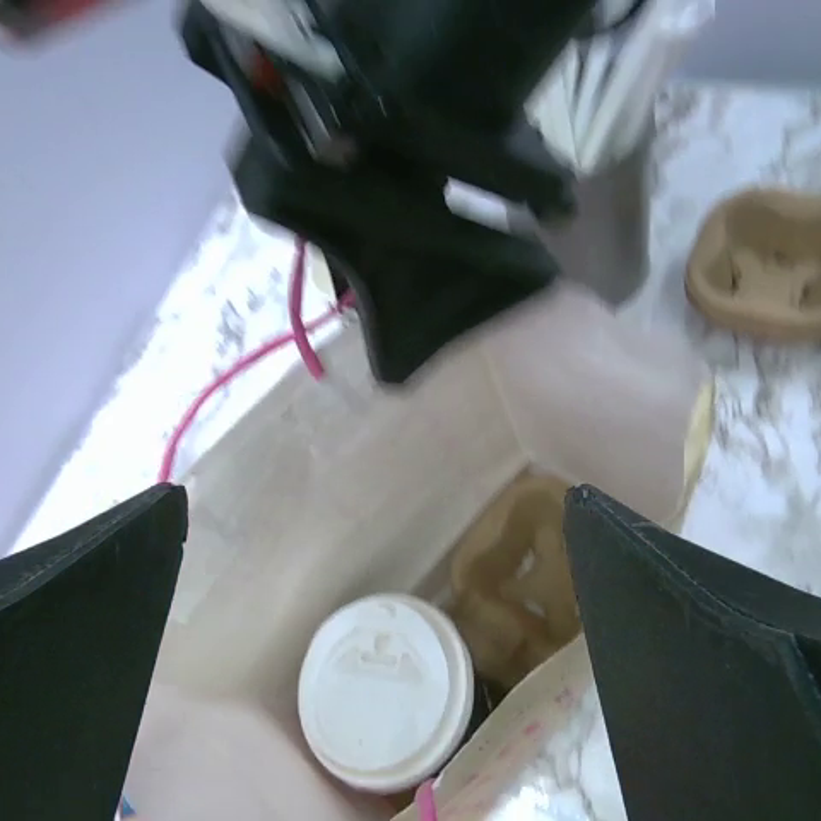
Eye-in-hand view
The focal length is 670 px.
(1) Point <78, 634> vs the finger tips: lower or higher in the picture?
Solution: lower
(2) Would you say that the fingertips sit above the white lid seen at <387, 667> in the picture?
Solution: yes
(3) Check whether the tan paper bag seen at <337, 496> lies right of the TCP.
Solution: no
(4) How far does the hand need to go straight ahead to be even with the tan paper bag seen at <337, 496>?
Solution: approx. 3.5 inches
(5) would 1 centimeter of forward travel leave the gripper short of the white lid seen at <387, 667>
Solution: yes
